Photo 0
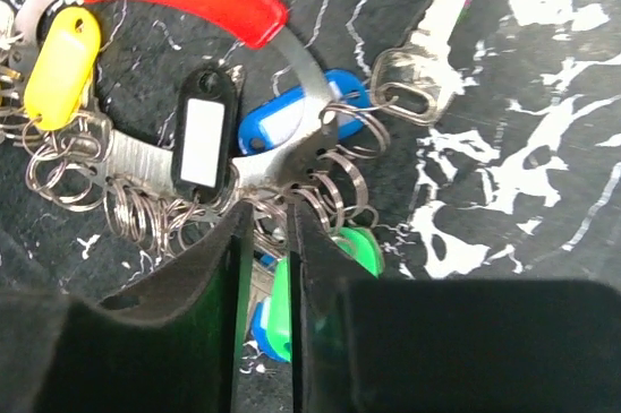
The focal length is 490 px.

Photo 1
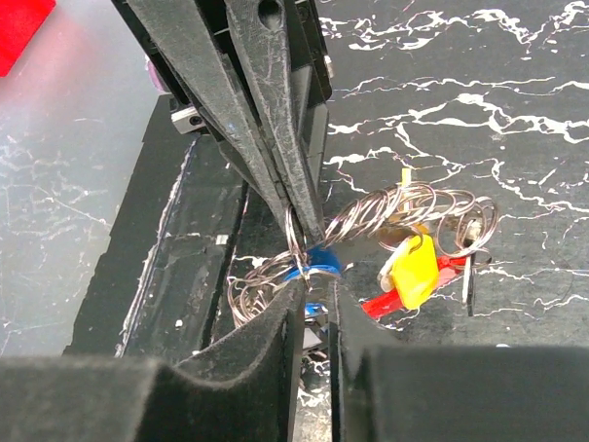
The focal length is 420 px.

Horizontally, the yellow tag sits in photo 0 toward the left.
